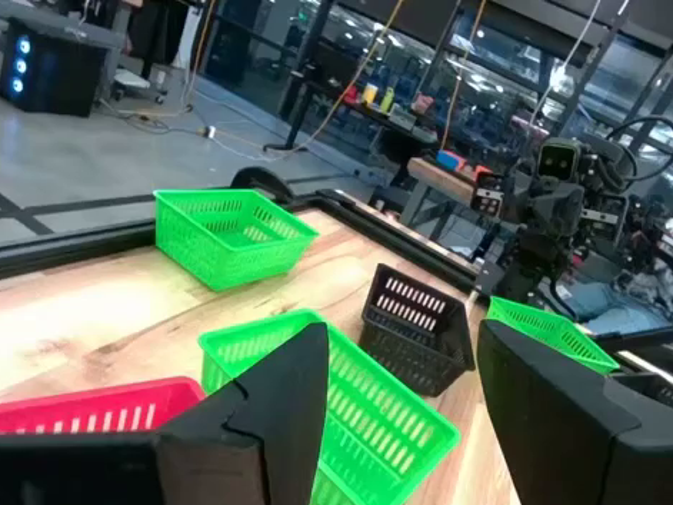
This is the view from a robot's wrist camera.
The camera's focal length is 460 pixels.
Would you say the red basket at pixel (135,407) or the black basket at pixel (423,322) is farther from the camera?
My answer is the black basket.

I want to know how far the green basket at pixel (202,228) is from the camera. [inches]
Maybe 17.2 in.

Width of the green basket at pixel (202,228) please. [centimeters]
Around 16.8 cm, I'd say.

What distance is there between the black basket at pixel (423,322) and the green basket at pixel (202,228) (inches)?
Roughly 11.0 in.

